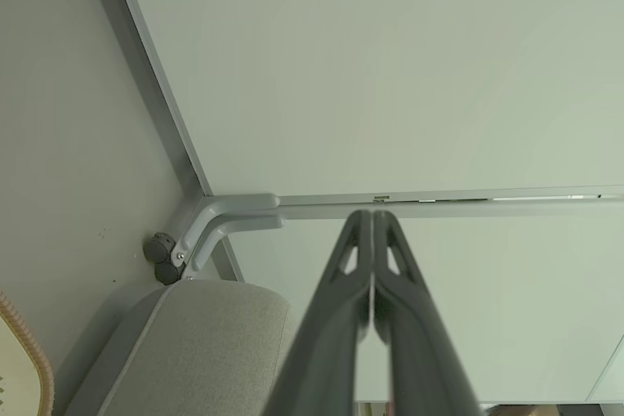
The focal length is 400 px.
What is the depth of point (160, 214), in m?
0.880
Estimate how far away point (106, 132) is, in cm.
72.0
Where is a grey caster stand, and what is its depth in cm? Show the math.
Position in the image: (180, 256)
Edge pixels: (152, 262), (274, 195)
Apparent size = sqrt((274 - 152)^2 + (262 - 195)^2) = 139 px
True size ≈ 29.5 cm
Distance from the camera = focal length * true size / apparent size = 400 * 29.5 / 139 = 84.9 cm
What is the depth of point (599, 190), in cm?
89.6
